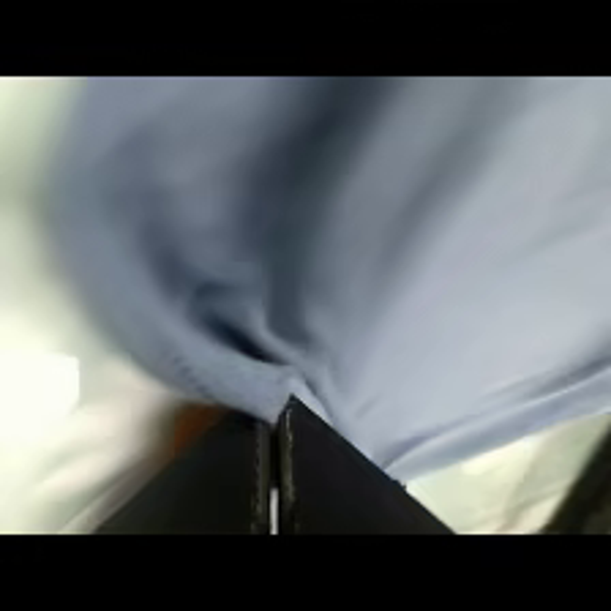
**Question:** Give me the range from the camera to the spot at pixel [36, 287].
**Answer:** The spot at pixel [36, 287] sits about 17.8 cm away.

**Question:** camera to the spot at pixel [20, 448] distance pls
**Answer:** The spot at pixel [20, 448] sits about 20.0 cm away.

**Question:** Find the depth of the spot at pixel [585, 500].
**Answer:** The camera is 76.6 cm from the spot at pixel [585, 500].

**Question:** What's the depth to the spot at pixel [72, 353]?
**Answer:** Close to 19.6 cm.

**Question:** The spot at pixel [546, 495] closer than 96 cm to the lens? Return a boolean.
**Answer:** true

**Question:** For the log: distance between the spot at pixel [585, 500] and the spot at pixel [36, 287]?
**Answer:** About 75.6 cm apart.

